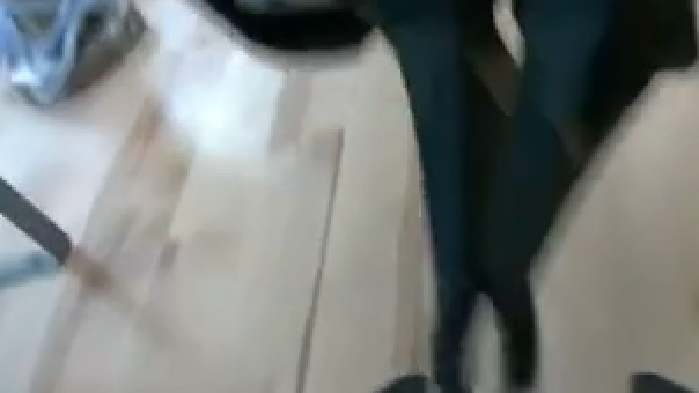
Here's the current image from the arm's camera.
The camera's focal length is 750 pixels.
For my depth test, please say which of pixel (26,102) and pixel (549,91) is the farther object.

pixel (26,102)

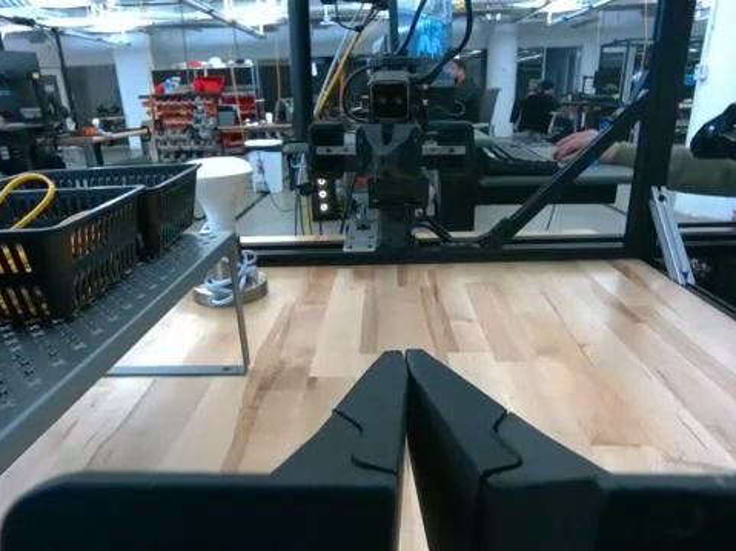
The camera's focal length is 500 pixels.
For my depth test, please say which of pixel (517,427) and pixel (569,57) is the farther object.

pixel (569,57)

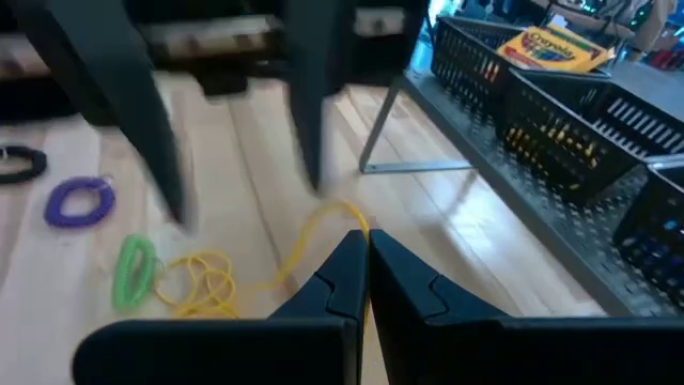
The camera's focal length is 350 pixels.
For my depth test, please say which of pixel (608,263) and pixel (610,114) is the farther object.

pixel (610,114)

